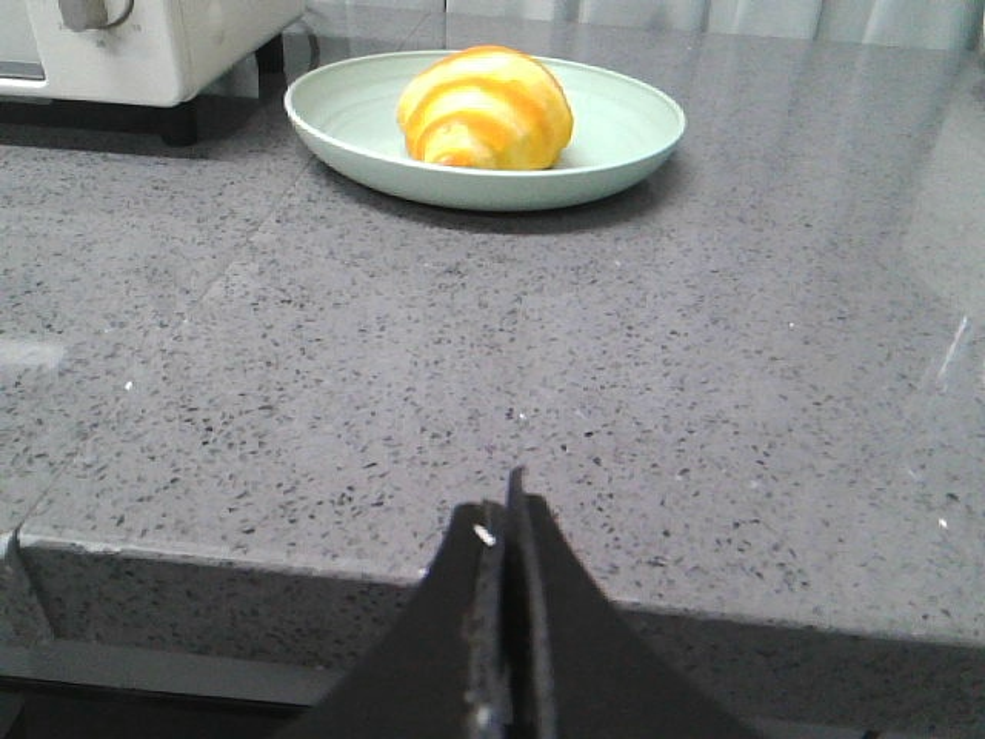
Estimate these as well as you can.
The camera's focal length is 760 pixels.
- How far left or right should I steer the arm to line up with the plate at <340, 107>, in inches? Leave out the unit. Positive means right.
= -3.3
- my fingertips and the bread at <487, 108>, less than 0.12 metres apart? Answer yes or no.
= no
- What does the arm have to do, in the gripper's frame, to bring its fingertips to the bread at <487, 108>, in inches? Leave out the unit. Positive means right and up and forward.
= (-0.2, 2.1, 9.5)
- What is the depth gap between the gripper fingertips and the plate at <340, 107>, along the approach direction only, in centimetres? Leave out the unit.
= 32.3
